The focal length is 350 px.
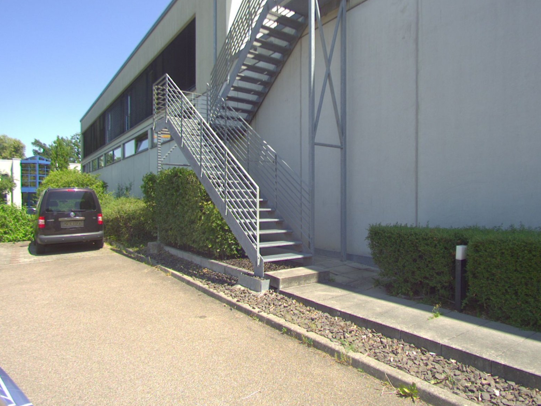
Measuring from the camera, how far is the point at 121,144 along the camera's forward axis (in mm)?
21643

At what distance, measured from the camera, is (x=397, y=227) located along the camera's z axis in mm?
5510

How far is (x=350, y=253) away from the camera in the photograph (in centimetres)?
672

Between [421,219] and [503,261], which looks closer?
[503,261]

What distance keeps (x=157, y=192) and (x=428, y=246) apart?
21.5 ft

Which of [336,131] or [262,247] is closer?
[262,247]

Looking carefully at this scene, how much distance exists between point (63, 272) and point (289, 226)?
5.37 metres

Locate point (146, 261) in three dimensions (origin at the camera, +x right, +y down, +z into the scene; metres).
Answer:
(-2.98, 1.36, 8.49)

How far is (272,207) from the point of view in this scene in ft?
21.9

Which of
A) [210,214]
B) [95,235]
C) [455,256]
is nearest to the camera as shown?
[455,256]

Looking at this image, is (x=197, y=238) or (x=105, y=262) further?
(x=105, y=262)

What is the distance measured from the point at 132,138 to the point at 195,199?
1438 cm

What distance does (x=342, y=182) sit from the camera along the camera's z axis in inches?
271

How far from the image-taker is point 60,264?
8.51 meters

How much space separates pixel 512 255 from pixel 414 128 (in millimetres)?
2740

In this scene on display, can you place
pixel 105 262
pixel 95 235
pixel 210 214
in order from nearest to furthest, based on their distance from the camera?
pixel 210 214 < pixel 105 262 < pixel 95 235

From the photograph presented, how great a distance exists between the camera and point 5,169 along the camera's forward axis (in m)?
51.8

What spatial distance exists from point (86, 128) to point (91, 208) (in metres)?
26.0

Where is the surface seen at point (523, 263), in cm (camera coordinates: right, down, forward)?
(248, 57, 340)

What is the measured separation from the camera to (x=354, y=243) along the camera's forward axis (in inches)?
262

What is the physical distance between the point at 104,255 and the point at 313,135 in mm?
6719

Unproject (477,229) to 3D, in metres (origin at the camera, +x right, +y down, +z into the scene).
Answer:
(2.78, 0.35, 4.66)

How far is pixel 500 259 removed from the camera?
3.54 metres
